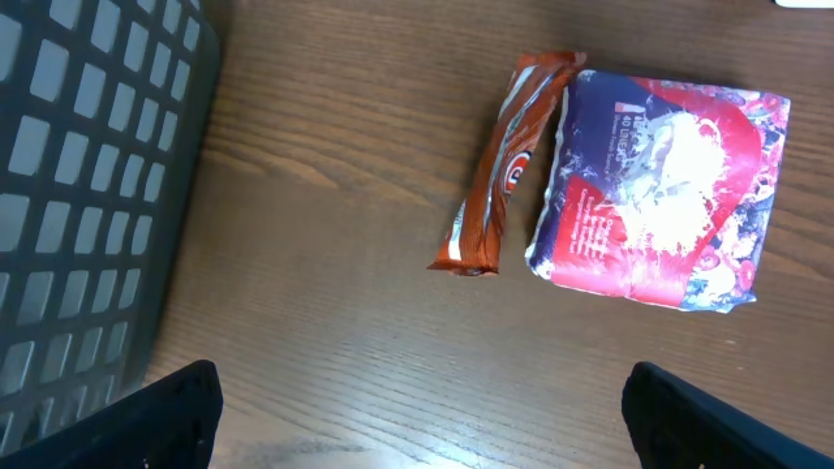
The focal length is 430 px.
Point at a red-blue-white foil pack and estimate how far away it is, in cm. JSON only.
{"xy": [649, 236], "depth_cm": 23.9}
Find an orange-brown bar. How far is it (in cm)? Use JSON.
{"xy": [467, 255], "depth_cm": 26.8}
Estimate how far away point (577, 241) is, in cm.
24.8
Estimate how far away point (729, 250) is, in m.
0.233
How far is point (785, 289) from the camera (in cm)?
28.3
